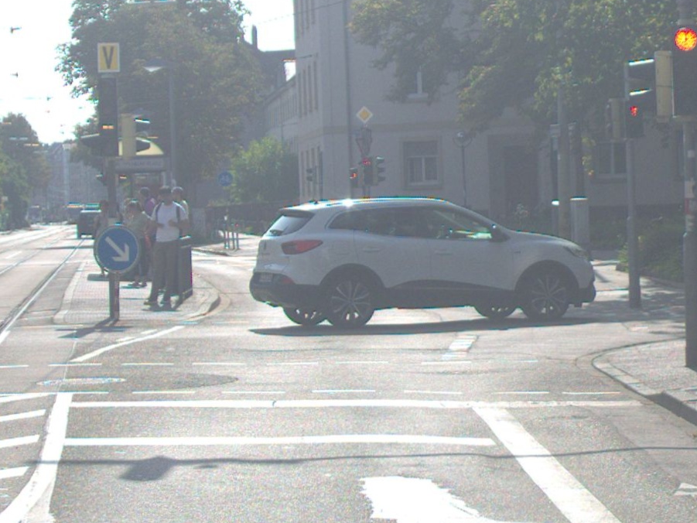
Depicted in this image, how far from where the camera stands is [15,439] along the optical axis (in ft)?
57.6

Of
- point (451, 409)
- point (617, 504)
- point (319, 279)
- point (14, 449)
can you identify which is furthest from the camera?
point (319, 279)

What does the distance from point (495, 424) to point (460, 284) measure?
14.7 m

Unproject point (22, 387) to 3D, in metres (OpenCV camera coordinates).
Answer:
(-2.76, 1.07, 22.56)

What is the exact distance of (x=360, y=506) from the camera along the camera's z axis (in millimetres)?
13855

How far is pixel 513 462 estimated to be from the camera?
16.2m

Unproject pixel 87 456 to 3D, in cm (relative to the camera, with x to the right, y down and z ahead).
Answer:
(-163, 121, 1654)

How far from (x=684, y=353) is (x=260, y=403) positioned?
6770mm

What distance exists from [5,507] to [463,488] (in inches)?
105

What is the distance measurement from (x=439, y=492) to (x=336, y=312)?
1813 cm

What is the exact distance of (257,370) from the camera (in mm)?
24512

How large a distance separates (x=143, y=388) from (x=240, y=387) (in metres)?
0.83

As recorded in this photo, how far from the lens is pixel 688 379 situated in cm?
2270

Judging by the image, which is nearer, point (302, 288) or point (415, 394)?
point (415, 394)

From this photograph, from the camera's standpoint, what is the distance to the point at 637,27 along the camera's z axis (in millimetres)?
44247

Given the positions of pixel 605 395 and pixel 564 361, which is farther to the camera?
pixel 564 361

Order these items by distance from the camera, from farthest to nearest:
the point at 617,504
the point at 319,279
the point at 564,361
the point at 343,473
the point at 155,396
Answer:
the point at 319,279 > the point at 564,361 > the point at 155,396 > the point at 343,473 > the point at 617,504

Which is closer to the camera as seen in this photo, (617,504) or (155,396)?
(617,504)

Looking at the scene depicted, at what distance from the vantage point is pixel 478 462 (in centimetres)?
1614

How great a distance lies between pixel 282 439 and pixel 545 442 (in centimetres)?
175

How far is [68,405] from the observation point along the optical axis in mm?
20437

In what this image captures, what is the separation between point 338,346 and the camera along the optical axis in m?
28.6

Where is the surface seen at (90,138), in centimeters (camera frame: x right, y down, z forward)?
(-346, -165, 3575)
